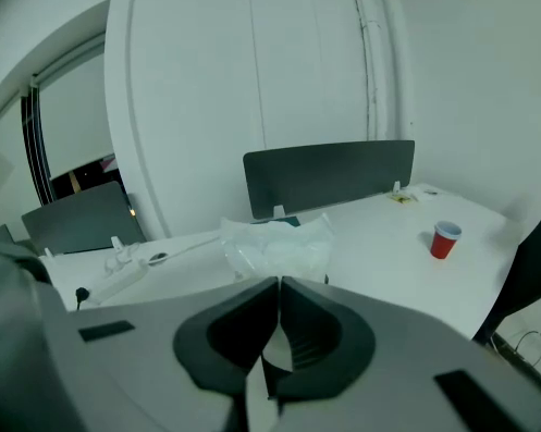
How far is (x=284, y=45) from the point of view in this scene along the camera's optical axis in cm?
43.3

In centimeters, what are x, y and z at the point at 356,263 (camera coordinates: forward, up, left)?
(37.5, -12.3, -21.2)

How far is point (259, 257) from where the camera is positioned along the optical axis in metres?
0.13

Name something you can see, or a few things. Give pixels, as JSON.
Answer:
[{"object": "red cup", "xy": [445, 239]}]

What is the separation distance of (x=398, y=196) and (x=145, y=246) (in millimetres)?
1104

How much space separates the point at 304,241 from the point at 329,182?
52.6 cm

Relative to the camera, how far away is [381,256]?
377mm

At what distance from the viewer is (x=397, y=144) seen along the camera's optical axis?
569 mm

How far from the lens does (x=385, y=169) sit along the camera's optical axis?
618mm

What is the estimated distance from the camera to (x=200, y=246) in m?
0.53

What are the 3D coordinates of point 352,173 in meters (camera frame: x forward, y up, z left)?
(0.594, 0.166, -0.325)

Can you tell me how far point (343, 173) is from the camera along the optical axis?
0.59 metres

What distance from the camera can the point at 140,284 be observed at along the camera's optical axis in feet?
1.28

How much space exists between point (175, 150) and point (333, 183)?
609 millimetres

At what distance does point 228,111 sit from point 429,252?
2.581 ft

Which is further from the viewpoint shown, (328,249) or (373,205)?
(373,205)

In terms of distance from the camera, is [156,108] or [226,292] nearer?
[226,292]

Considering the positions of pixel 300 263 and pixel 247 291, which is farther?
pixel 300 263
